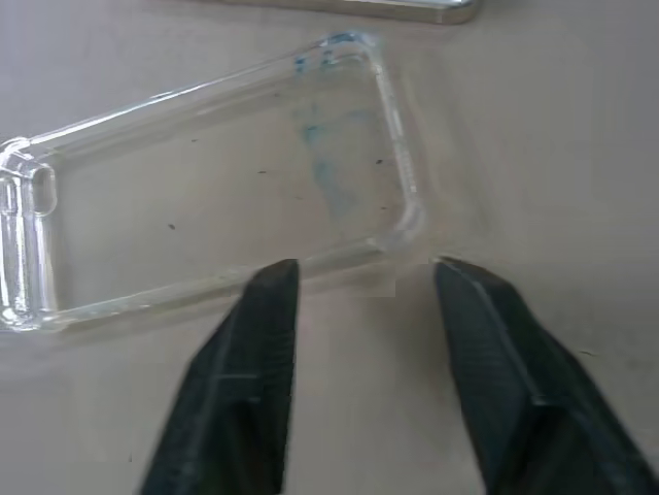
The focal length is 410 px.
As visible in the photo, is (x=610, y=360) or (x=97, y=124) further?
(x=97, y=124)

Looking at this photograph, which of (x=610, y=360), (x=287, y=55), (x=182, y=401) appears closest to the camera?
(x=182, y=401)

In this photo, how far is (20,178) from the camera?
0.459 ft

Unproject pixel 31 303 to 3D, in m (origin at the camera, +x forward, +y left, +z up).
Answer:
(0.131, 0.097, -0.018)

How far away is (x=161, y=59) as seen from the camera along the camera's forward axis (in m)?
0.133

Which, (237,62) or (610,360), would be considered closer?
(610,360)

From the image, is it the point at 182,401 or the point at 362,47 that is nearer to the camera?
the point at 182,401

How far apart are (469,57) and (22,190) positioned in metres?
0.151

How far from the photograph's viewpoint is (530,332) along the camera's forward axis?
6.7 centimetres

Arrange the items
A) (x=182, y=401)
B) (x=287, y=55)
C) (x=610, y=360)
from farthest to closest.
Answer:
(x=287, y=55), (x=610, y=360), (x=182, y=401)

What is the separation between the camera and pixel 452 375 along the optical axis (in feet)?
0.307

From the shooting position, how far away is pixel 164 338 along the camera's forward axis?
0.392 ft

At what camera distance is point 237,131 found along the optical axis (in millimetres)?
123

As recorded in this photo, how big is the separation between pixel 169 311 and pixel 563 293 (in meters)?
0.106

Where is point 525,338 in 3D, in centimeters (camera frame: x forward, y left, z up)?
(6.6, -3.2, -1.5)

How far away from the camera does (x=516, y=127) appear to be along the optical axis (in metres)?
0.107

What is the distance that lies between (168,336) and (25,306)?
5.3 centimetres

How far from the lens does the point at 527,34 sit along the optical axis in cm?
10.9

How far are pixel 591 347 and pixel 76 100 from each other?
0.560ft

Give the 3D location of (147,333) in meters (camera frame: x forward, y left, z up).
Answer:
(0.121, 0.054, -0.025)

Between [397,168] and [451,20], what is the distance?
0.148 ft

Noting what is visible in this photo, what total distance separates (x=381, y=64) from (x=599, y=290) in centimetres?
8.2

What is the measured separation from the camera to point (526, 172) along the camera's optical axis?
104mm
